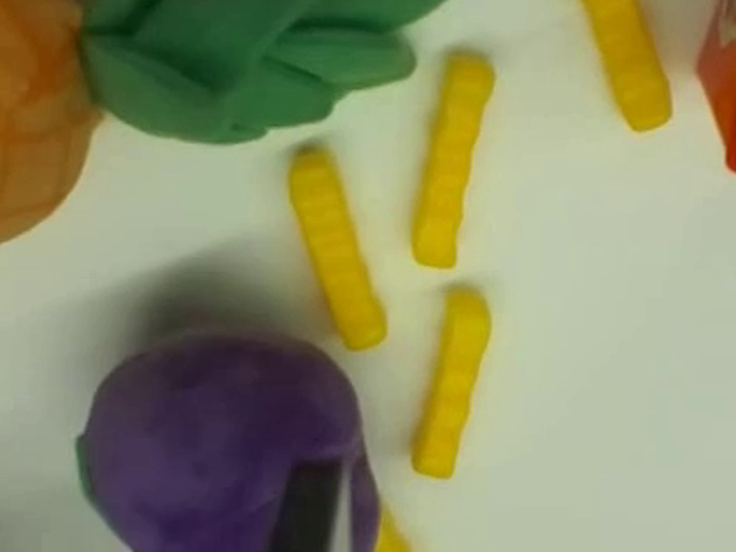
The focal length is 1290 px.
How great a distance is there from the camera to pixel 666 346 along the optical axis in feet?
1.139

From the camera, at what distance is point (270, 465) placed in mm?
301

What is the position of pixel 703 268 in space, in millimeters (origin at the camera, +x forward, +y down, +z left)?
(338, -2, -89)

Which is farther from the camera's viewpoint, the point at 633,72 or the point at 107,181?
the point at 107,181

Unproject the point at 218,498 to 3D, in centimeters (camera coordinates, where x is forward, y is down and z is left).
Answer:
(30.2, 5.3, 3.5)

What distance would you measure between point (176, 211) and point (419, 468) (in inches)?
3.78

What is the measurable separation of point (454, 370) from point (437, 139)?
64mm

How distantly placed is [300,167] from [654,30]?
9.3 cm

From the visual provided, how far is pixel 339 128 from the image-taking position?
325mm

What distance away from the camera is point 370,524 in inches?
13.49

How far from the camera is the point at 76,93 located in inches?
10.75

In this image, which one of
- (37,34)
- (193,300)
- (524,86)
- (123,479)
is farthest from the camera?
(193,300)

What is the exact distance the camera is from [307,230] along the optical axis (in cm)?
32.5

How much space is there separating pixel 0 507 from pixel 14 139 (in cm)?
14.3

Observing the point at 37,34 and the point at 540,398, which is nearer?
the point at 37,34

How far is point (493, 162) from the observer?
328 millimetres

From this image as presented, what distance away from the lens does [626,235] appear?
1.099ft
